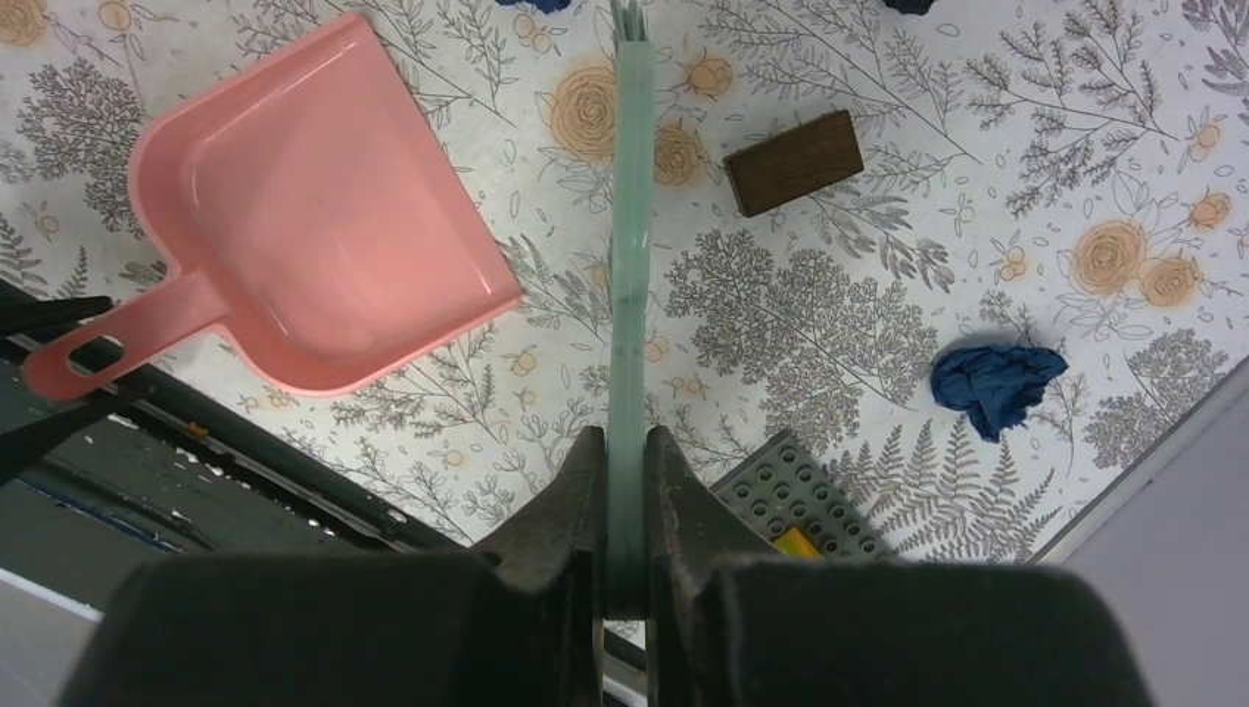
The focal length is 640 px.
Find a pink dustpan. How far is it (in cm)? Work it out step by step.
Location: (305, 212)
Edge pixels: (27, 382), (442, 153)
Size in pixels = √((442 − 27)² + (382 − 153)²) = 474 px
Actual size ≈ 20.6 cm
Depth = focal length × actual size ÷ size in pixels = 640 × 20.6 ÷ 474 = 27.8 cm
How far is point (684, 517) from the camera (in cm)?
9.1
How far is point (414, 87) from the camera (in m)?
0.29
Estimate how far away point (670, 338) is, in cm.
33.5
